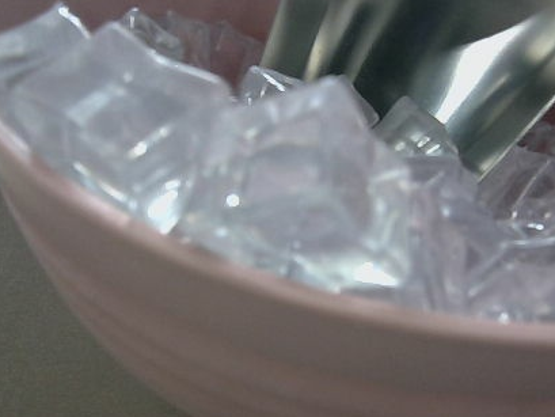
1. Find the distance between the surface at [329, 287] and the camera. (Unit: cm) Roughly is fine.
12 cm
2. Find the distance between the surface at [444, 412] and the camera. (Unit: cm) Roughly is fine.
10 cm
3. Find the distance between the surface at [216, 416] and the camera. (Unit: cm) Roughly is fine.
12 cm
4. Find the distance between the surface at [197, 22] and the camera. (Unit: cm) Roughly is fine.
22 cm
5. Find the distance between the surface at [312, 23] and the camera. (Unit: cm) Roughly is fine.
20 cm
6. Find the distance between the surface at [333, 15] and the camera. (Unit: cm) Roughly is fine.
19 cm
